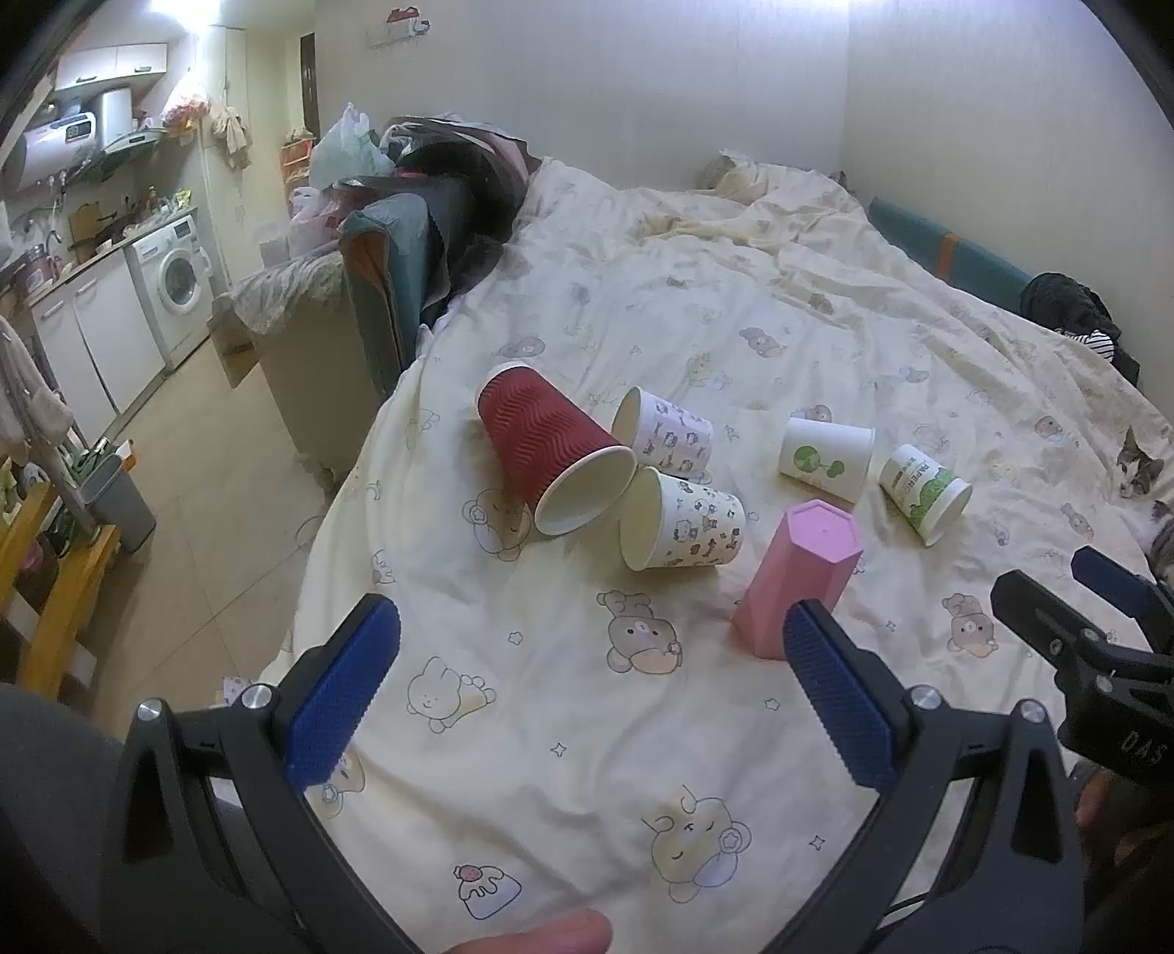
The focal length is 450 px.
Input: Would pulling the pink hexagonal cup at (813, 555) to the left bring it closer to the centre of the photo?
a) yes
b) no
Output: a)
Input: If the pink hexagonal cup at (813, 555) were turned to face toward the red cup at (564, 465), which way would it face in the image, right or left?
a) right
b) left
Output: b)
